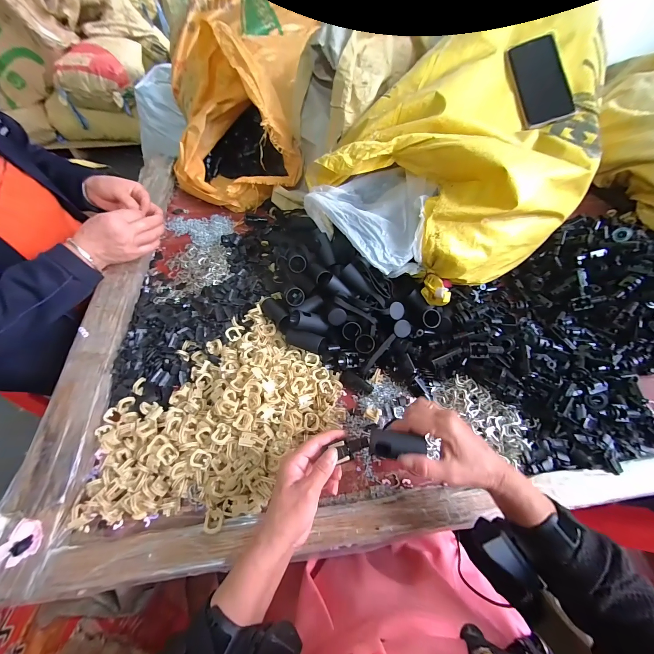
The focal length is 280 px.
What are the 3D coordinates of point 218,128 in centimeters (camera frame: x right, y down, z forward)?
(-27.7, -50.9, 72.3)

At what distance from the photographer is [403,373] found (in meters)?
0.471

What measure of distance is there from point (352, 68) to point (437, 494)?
69.9 cm

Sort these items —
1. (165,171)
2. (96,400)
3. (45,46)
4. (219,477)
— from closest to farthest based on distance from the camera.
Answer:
(219,477) → (96,400) → (165,171) → (45,46)

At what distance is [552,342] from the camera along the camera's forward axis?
486mm

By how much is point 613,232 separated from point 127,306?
37.17 inches

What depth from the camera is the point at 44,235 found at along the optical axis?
499 mm

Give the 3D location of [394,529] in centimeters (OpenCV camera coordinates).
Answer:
(8.6, 25.8, 36.0)

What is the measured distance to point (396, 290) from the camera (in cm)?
60.3

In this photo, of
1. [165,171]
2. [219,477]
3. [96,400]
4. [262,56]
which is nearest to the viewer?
[219,477]

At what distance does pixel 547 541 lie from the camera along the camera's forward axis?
0.272 meters

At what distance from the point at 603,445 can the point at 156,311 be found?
0.757 m

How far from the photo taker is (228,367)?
1.488ft

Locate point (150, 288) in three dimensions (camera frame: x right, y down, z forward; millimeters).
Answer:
(-347, -76, 555)

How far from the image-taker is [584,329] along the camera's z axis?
52.9cm

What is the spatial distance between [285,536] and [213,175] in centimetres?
82.4

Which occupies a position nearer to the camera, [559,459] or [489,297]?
[559,459]

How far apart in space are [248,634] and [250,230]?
66.1 cm

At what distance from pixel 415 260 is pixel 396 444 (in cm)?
30.6

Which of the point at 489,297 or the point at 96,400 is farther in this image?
the point at 489,297

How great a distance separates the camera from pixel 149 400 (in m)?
0.440

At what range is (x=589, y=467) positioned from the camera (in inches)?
15.80

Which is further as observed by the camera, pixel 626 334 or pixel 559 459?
pixel 626 334
